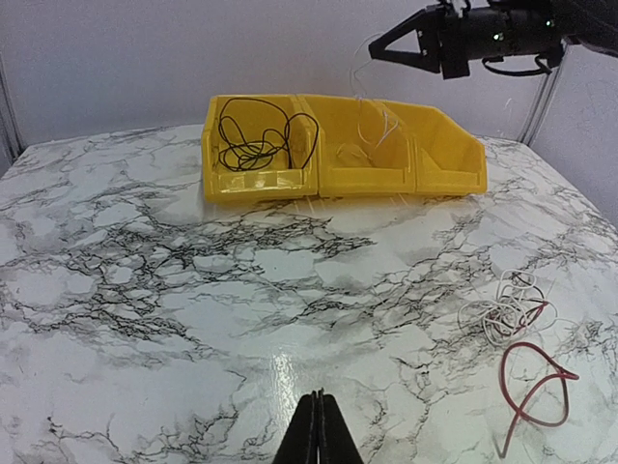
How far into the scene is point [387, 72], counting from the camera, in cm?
Around 55.8 centimeters.

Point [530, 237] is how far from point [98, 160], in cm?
Around 63.5 centimeters.

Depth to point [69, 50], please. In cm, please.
Around 38.2 centimeters.

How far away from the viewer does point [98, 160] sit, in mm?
Around 408 millimeters.

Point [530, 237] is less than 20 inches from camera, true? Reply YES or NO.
YES.

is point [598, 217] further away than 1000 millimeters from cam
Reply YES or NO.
NO.

